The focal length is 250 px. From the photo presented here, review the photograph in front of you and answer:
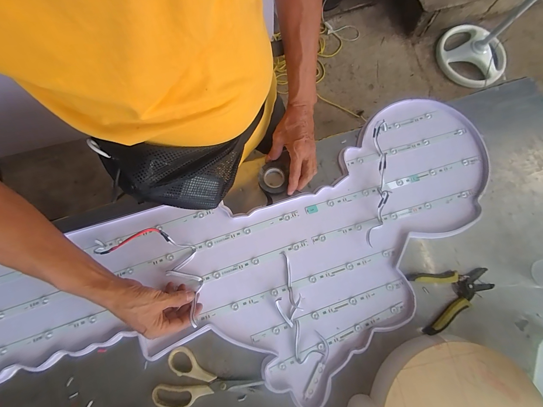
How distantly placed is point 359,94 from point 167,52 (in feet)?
5.01

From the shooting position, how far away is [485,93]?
23.25 inches

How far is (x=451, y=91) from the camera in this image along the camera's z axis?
4.945ft

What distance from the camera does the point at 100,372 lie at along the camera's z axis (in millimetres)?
442

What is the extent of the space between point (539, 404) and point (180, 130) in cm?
69.6

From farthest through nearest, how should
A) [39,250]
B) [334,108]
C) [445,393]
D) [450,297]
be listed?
[334,108], [450,297], [445,393], [39,250]

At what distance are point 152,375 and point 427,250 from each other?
578 millimetres

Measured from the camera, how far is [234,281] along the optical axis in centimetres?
46.9

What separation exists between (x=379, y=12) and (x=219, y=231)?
75.83 inches

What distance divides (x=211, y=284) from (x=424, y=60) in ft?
6.13

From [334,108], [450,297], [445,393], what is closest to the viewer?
[445,393]

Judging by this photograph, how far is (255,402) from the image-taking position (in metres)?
0.44

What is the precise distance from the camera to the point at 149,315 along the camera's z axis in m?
0.37

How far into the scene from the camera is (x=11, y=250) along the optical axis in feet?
0.96

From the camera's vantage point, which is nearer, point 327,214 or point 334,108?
point 327,214

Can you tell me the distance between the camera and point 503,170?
54.4 centimetres

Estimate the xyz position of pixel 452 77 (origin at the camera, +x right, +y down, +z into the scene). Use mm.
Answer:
(1123, -780, 1524)

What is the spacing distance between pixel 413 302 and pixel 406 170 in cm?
26.3

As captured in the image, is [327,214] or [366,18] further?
[366,18]

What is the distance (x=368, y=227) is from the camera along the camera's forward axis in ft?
1.60

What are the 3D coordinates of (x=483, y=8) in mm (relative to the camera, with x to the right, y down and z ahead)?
(1354, -1243, 1570)

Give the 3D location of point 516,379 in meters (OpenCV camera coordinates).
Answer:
(0.403, 0.290, 0.405)
